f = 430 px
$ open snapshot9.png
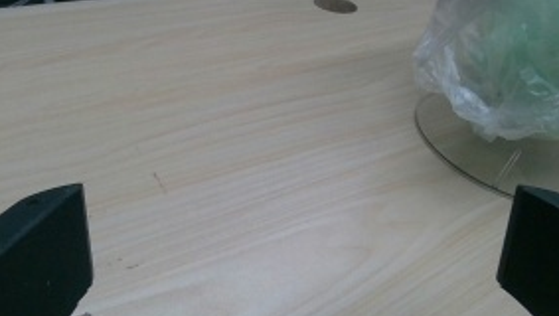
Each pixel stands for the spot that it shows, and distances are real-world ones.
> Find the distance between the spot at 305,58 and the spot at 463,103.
15.6 cm
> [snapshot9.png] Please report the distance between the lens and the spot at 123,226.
21.3 cm
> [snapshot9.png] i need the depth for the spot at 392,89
35.7 cm
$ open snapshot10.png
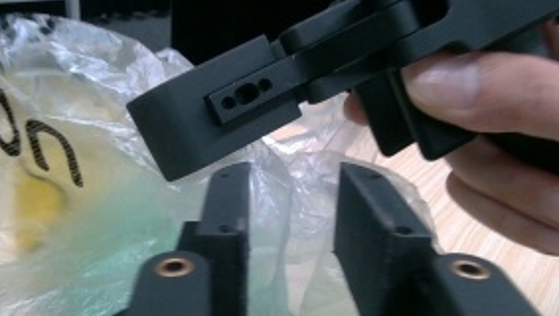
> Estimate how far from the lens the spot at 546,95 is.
9.1 cm
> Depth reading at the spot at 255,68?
9.1 cm
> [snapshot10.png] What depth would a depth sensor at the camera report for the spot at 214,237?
9.0 cm
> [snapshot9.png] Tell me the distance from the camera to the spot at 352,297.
20.1 cm
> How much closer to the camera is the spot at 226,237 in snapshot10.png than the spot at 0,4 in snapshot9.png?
175.1 cm
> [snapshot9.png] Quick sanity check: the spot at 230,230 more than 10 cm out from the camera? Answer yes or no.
yes
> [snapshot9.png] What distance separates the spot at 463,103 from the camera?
26.4 cm
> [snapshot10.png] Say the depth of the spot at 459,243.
40.7 cm
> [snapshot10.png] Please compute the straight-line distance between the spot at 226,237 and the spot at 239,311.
1.9 cm
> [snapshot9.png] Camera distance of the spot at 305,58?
38.1 cm
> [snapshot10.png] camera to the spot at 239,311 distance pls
9.7 cm
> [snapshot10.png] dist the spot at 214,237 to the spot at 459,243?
37.0 cm
